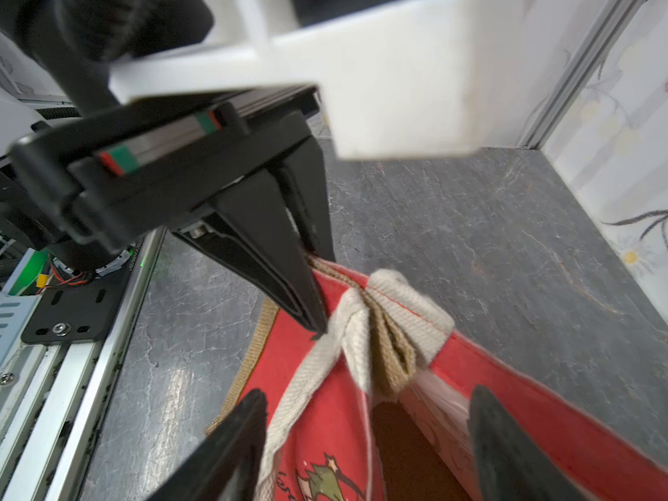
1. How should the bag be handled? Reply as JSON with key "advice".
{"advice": "Grip the bag firmly by its handle or top edge and lift it gently so it doesn't slip."}
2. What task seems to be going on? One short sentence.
A robot gripper seems to be holding or lifting a red bag by its top edge.
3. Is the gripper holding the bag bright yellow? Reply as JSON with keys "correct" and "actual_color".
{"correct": false, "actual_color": "black"}
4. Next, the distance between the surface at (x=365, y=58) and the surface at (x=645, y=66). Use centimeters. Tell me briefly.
68.8 centimetres
